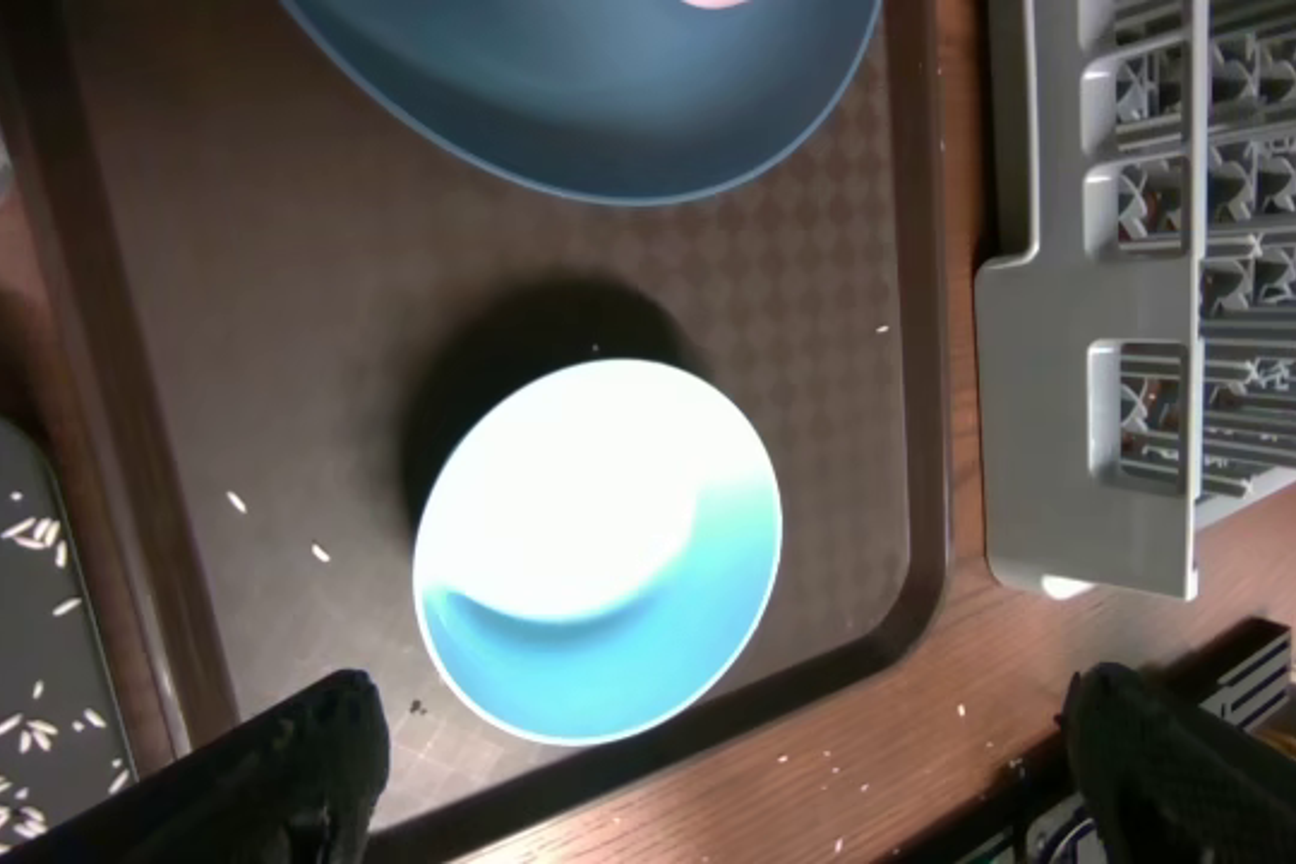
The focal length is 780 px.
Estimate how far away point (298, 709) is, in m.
0.079
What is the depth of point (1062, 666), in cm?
45.0
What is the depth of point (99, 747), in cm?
21.4
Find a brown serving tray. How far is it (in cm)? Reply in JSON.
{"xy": [318, 286], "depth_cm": 22.7}
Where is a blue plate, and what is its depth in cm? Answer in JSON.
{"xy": [601, 517], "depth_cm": 28.3}
